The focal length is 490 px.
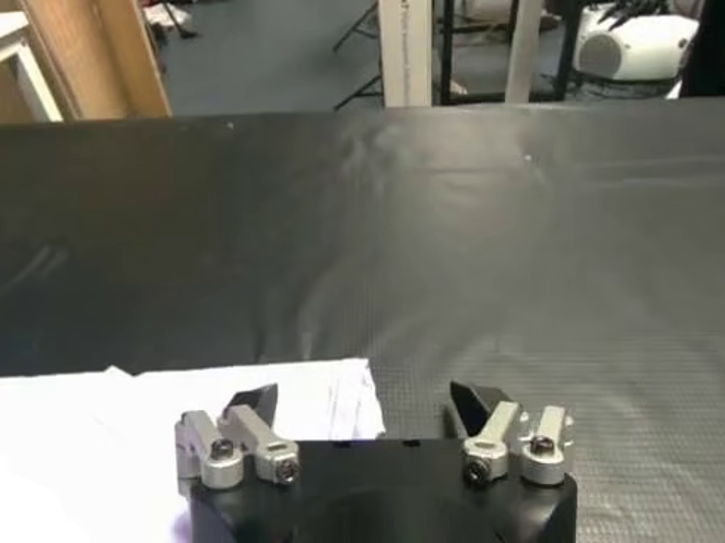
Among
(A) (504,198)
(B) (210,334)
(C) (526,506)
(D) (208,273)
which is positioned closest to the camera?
(C) (526,506)

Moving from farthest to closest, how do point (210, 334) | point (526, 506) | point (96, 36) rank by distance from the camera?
point (96, 36)
point (210, 334)
point (526, 506)

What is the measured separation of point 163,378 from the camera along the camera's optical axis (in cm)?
25.5

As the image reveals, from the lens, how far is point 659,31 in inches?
89.12

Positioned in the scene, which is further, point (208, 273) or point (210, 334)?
point (208, 273)

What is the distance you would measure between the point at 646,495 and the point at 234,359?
0.671 ft

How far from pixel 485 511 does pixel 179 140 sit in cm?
44.8

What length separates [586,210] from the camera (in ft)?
1.140

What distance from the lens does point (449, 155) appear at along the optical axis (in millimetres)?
416

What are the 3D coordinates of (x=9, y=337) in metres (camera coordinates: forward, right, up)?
(0.292, -0.221, -0.041)

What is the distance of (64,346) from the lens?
0.930 feet

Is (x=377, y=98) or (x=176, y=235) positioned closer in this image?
(x=176, y=235)

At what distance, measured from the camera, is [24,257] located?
352 mm

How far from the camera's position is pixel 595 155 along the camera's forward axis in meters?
0.399

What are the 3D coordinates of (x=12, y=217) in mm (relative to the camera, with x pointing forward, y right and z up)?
(393, -294, 45)

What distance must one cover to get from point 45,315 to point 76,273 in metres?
0.039

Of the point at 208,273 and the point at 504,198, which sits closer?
the point at 208,273

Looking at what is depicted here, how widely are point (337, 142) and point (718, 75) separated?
899mm

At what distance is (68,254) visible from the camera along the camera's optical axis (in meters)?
0.350

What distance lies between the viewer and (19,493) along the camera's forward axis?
211 millimetres

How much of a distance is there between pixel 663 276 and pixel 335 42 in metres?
3.339

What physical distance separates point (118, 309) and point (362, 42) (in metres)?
3.271

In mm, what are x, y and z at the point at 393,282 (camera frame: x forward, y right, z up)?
(306, 19, -7)
